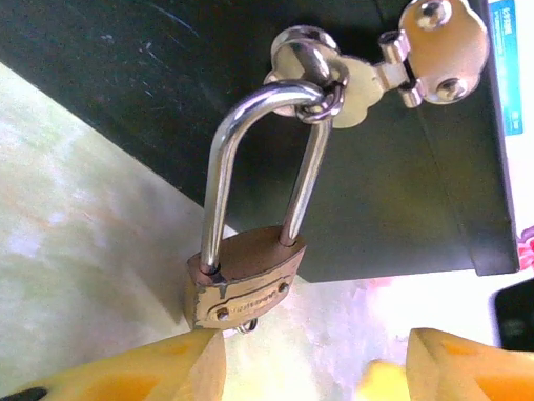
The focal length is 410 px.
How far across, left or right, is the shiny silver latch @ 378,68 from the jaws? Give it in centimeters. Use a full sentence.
Measured sideways from the fingers, the position of the shiny silver latch @ 378,68 is 1.2 centimeters right.
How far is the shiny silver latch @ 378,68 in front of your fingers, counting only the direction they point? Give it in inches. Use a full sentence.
The shiny silver latch @ 378,68 lies ahead of the gripper tips, along the gripper axis, by 0.4 inches.
